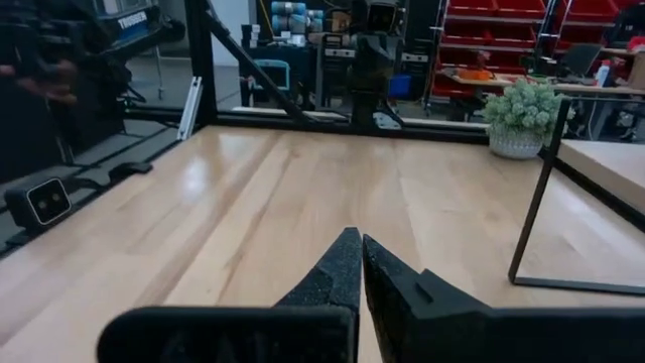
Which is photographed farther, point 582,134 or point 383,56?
point 582,134

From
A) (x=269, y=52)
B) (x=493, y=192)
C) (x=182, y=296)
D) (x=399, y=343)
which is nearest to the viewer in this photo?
(x=399, y=343)

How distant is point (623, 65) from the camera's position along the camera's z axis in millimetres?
2691

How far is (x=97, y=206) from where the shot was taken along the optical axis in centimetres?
41.8

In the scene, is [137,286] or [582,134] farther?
[582,134]

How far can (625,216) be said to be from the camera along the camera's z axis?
0.444 metres

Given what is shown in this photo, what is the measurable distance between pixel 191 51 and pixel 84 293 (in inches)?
21.63

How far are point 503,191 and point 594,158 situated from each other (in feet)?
0.956

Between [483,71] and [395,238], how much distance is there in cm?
298.1

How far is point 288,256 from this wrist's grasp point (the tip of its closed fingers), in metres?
0.248

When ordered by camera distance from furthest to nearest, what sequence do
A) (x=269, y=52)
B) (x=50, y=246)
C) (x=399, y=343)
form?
(x=269, y=52)
(x=50, y=246)
(x=399, y=343)

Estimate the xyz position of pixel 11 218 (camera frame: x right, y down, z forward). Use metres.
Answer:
(-0.368, 0.040, 0.380)

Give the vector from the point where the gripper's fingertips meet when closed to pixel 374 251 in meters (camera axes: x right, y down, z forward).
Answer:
(0.003, -0.001, -0.022)

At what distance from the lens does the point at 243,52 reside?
0.678 m

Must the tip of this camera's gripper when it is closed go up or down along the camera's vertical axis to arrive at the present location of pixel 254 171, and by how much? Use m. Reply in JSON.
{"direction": "up", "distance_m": 0.038}

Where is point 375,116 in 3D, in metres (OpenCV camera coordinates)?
(0.114, -0.152, 0.737)

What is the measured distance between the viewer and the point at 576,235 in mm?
404

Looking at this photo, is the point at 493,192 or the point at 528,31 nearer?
the point at 493,192

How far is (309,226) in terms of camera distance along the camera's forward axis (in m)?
0.398

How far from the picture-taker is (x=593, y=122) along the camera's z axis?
3153 mm

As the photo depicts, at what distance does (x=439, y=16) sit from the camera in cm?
364.1

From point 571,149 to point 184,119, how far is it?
651mm

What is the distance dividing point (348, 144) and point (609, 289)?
0.459m

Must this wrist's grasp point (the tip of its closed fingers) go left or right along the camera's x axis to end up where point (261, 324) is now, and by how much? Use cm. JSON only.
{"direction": "left", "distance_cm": 1.7}

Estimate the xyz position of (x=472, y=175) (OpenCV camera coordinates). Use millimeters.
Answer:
(250, -14, 552)

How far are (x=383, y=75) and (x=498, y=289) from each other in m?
0.326

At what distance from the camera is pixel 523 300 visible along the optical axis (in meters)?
0.301
